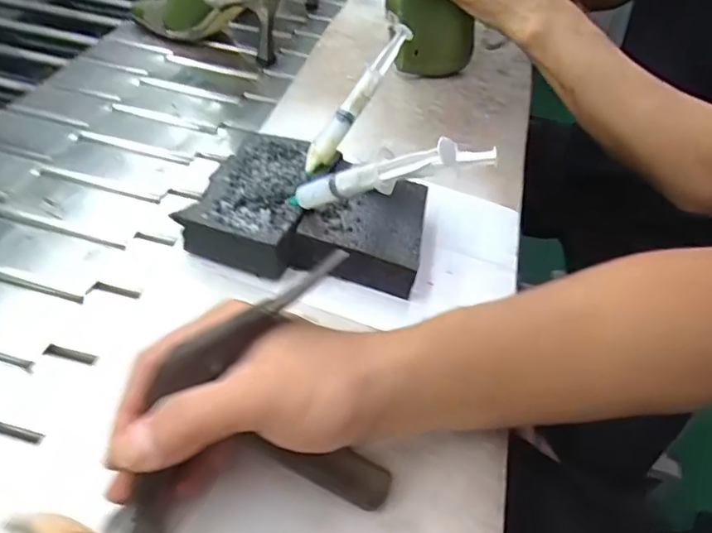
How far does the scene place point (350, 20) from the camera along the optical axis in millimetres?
713

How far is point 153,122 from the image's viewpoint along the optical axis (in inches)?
24.76

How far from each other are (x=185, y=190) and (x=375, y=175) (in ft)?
0.870

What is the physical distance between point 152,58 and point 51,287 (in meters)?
0.401

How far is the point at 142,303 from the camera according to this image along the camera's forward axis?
43.9 cm

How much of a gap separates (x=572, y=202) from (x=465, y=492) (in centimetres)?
58.0

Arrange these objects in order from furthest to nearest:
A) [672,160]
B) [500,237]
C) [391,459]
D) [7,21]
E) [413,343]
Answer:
[7,21] → [672,160] → [500,237] → [391,459] → [413,343]

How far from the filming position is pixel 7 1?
2.681 ft

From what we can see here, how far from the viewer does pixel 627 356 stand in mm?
302

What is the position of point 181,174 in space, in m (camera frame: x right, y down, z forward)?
(-0.175, -0.092, 0.565)

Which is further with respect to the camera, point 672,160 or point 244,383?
point 672,160

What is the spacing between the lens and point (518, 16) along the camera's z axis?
1.795 feet

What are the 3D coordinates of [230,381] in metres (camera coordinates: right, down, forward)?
(-0.053, 0.048, 0.239)

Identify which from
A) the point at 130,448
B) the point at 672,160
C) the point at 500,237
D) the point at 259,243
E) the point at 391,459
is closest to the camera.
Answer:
the point at 130,448

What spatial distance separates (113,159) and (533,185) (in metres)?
0.539

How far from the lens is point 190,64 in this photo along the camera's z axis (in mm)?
723

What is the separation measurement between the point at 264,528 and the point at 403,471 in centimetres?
7.9

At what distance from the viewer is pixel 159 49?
0.741m

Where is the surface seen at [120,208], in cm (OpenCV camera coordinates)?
(-21.7, -5.3, 52.1)

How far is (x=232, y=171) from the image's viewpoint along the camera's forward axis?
431 mm

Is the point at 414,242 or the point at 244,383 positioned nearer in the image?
the point at 244,383

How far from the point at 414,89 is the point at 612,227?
14.77 inches

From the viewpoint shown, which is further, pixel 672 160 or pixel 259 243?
pixel 672 160
